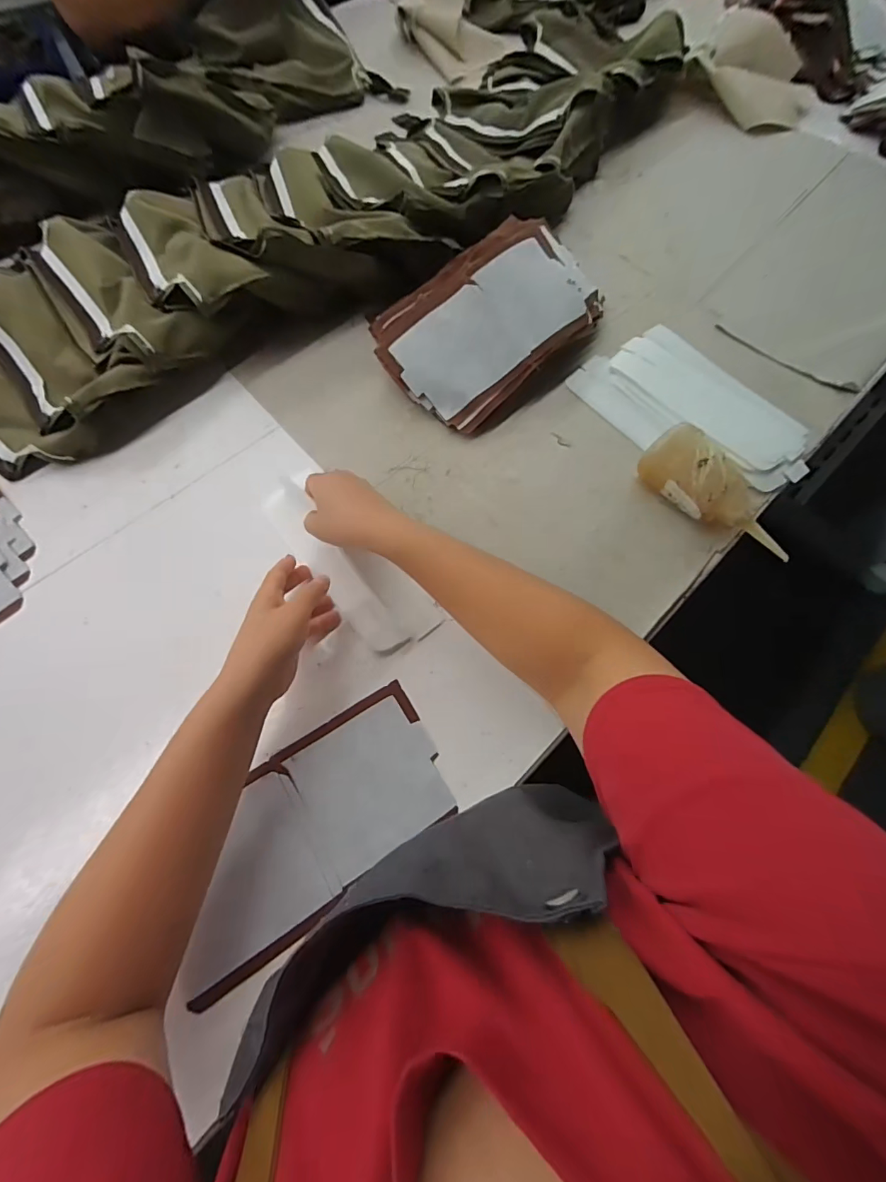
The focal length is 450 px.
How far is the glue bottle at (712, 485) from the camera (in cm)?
45.3
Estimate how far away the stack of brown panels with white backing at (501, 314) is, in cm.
53.9
